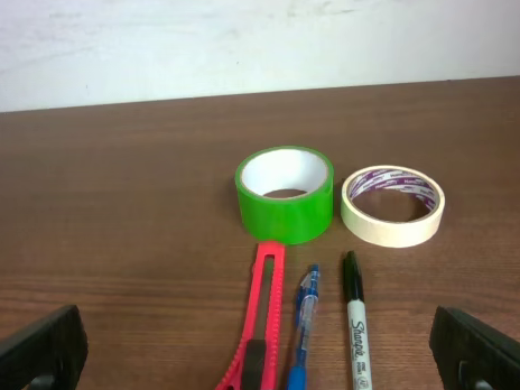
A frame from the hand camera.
Aligning the TCP with the tan tape roll requires a shift to the right.
Centering the tool tip on the marker at pixel (352, 275) calls for a sideways translation of 7.1 cm to the right.
The axial distance from the jaws to the tan tape roll is 19.5 cm.
The approach-axis offset between the TCP and the marker at pixel (352, 275) is 16.1 cm.
